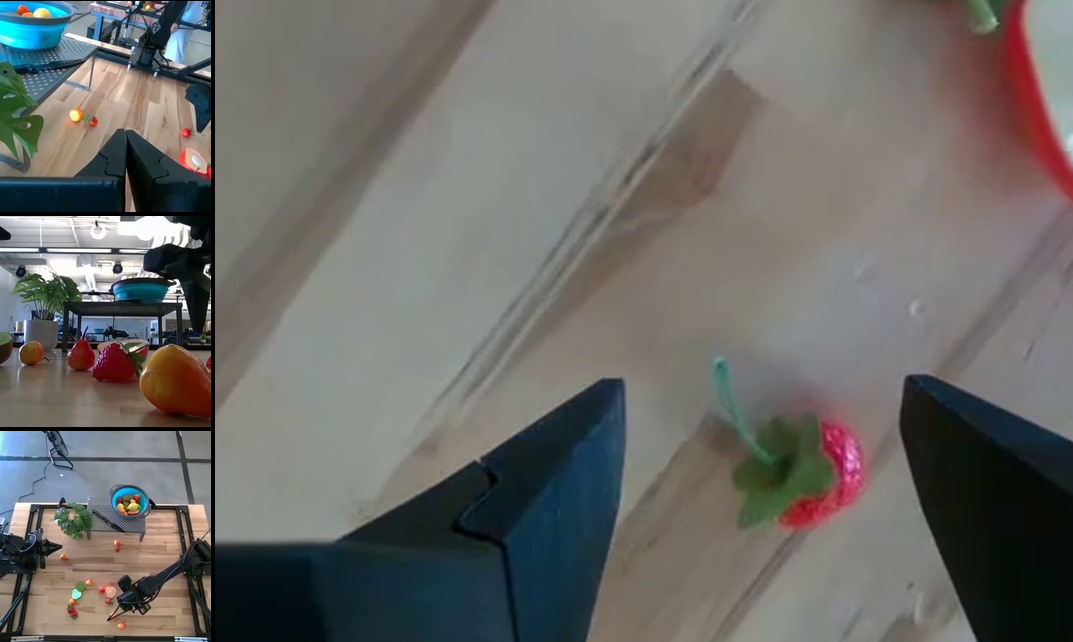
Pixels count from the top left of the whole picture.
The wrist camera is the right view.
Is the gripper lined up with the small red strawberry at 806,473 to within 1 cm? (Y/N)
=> N
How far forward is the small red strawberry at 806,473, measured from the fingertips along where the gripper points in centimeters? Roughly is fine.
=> around 2 cm
